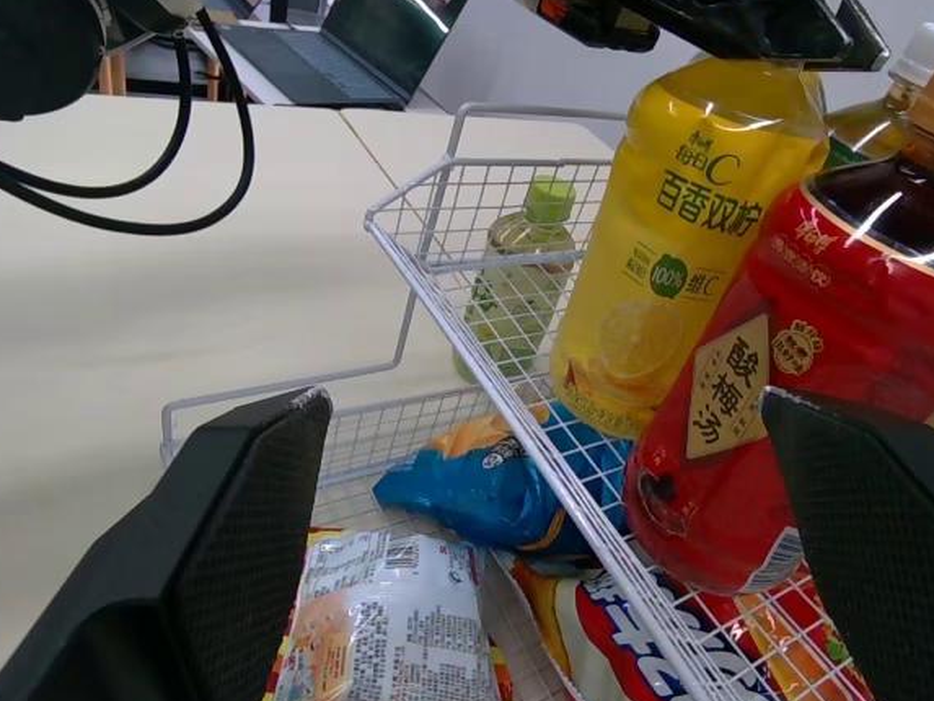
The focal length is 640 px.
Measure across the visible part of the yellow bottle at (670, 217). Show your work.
Actual span ≈ 13.4 cm
Edge pixels: (554, 391), (774, 63)
Span in the image = √((774 - 554)² + (391 - 63)²) = 395 px
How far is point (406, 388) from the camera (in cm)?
43.6
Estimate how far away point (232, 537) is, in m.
0.066
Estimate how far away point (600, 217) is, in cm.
21.8
